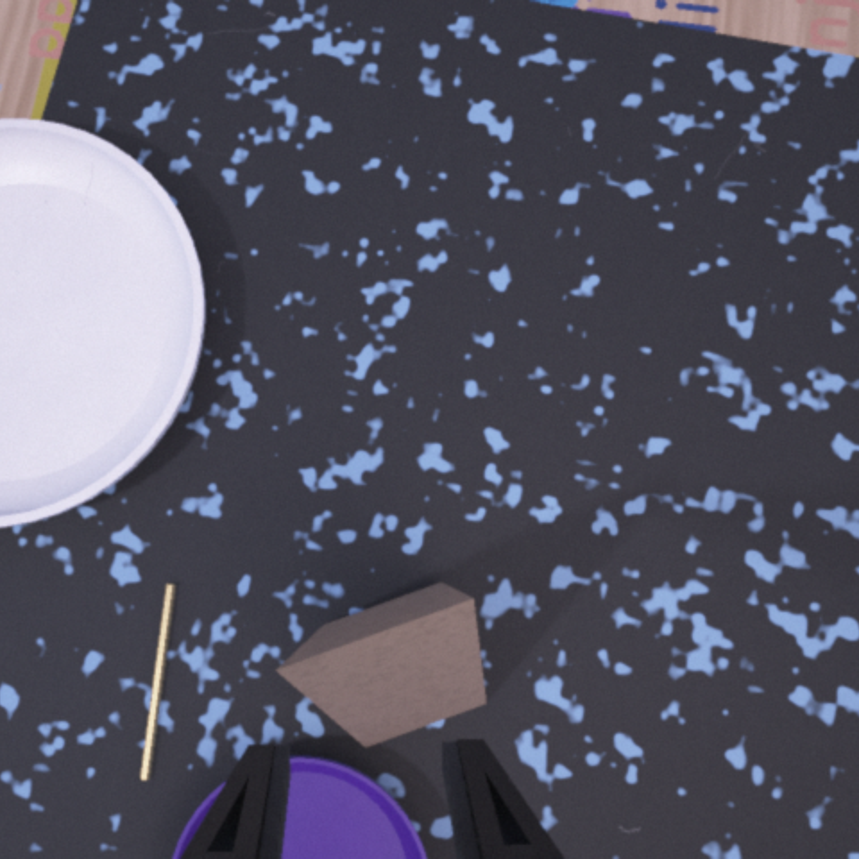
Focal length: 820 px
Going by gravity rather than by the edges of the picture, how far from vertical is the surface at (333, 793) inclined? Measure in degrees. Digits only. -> 90
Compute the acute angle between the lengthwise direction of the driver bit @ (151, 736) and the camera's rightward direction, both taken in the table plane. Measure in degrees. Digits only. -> 85
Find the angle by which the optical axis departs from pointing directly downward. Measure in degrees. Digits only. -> 9
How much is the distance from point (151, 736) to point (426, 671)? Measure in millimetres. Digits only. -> 109
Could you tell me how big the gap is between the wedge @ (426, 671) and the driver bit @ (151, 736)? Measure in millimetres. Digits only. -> 49
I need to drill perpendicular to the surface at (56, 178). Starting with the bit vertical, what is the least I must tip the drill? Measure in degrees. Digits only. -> 23
